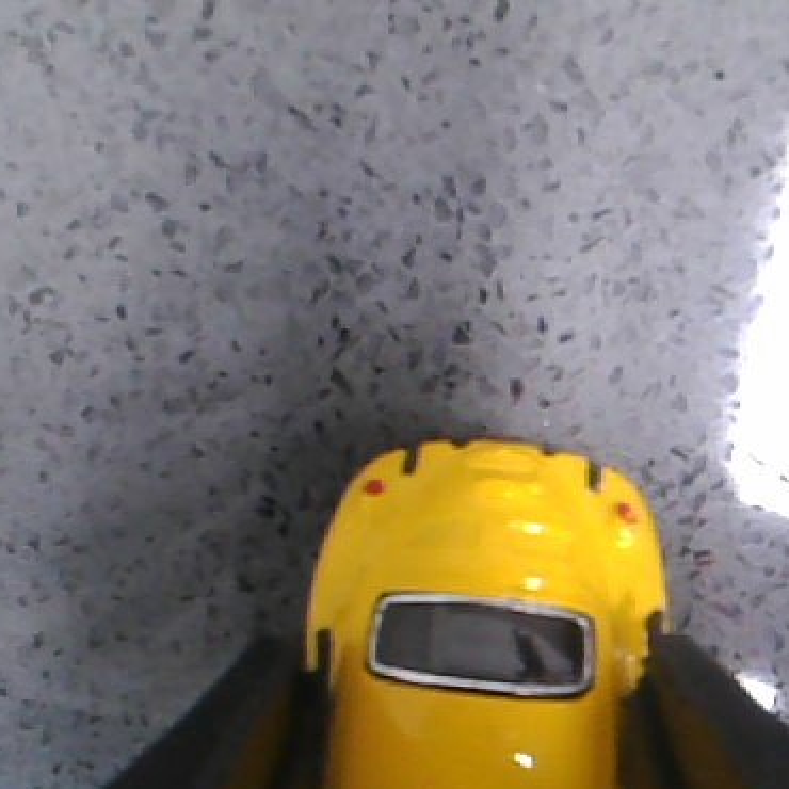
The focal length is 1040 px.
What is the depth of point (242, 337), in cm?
15.3
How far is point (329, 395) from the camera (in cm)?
15.3
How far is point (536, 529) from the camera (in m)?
0.12
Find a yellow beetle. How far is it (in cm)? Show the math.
Position in the image: (485, 602)
Edge pixels: (332, 728), (617, 743)
Span in the image = sqrt((617 - 332)^2 + (743 - 728)^2) = 285 px
Real span: about 3.2 cm
Depth = focal length * real span / span in the image = 1040 * 3.2 / 285 = 11.7 cm
